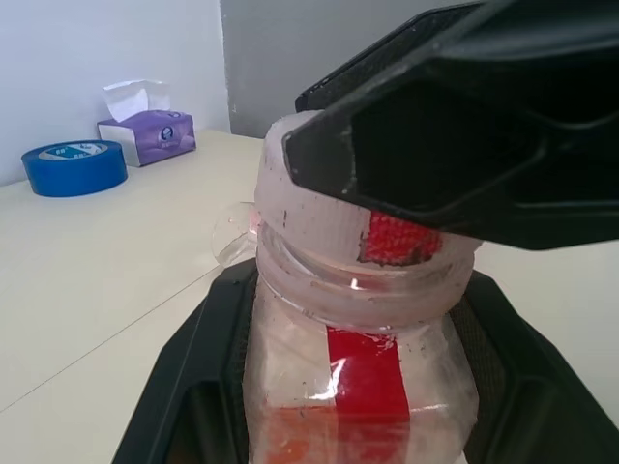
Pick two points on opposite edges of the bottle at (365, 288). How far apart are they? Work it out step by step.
Actual size ≈ 3.8 cm
Edges: (256, 287), (463, 290)
Size in the image = √((463 − 256)² + (290 − 287)²) = 207 px
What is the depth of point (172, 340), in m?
0.07
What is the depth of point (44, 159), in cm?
49.2
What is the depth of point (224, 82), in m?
0.82
